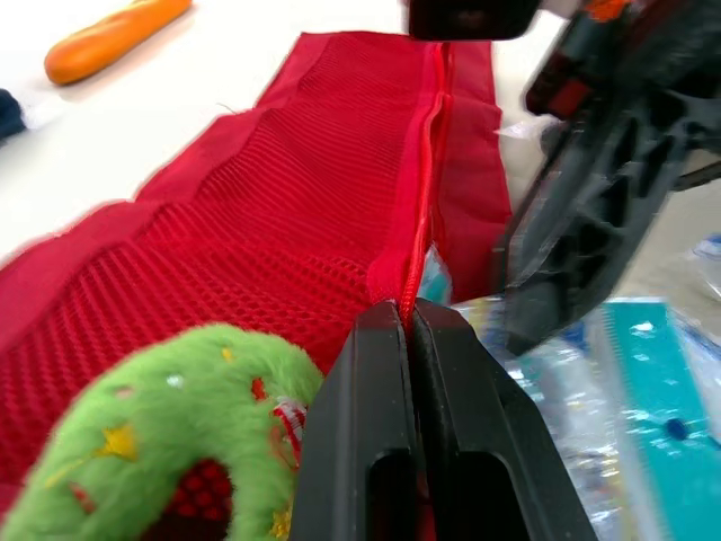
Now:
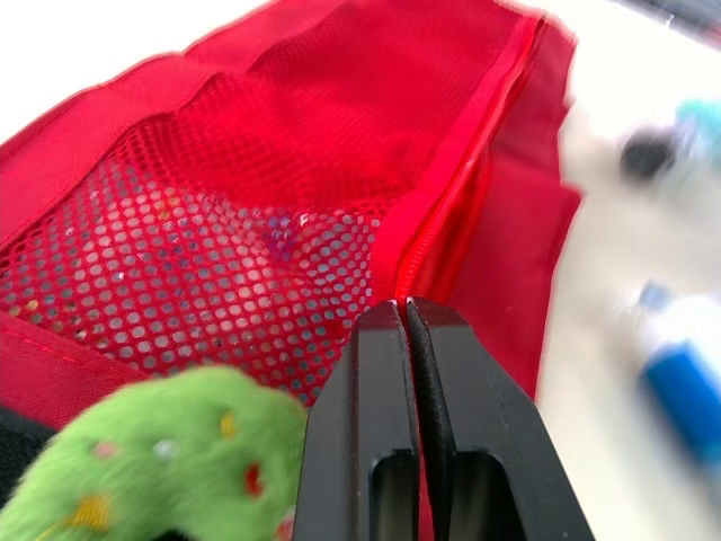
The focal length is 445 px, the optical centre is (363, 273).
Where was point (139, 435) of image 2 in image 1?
moved
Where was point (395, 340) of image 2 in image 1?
on the gripper
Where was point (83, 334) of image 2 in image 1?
out of view
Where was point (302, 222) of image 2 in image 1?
hidden
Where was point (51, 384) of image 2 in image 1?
out of view
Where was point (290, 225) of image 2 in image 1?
hidden
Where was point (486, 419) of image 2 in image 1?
on the gripper
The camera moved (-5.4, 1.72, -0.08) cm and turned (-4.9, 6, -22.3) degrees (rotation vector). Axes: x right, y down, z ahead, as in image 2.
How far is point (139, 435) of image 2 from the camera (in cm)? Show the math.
Same point in image 1: it moved, so can't triangulate
Depth by eye ≈ 8.0 cm
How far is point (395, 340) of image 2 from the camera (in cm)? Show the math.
Same point in image 1: it moves with the camera, so can't triangulate
Depth by eye ≈ 7.2 cm
